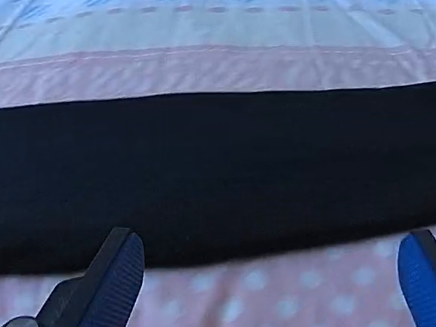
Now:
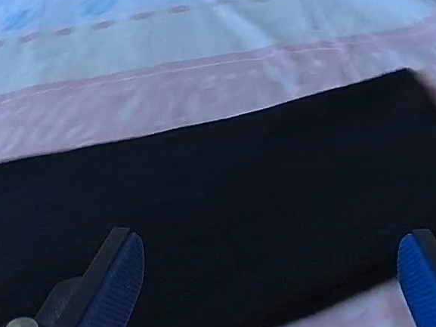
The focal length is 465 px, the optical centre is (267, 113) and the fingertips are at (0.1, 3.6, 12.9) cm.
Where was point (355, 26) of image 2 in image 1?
out of view
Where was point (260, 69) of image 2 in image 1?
[395, 61]
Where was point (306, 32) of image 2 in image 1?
[427, 41]
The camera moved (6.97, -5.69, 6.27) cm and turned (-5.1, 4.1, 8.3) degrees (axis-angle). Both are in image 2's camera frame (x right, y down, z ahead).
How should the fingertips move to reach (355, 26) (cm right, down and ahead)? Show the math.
In image 1: out of view, so can't triangulate
Depth ~ 30.6 cm
Right of the camera ~ 6.0 cm
Down from the camera ~ -5.9 cm
Offset = (right, down, depth) - fingertips = (6.0, -5.9, 30.6) - (0.1, 3.6, 12.9) = (5.9, -9.5, 17.7) cm
Between the fingers? no
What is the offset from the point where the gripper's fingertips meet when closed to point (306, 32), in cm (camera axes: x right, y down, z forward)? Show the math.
In image 1: (427, 41)
Lens distortion: too large to triangulate
Depth ~ 30.5 cm
Right of the camera = (x - centre x) * depth / focal length = (306 - 267) * 30.5 / 465 = 2.6 cm
Down from the camera = (y - centre y) * depth / focal length = (32 - 113) * 30.5 / 465 = -5.3 cm
Offset = (right, down, depth) - fingertips = (2.6, -5.3, 30.5) - (0.1, 3.6, 12.9) = (2.5, -8.9, 17.6) cm
Between the fingers? no
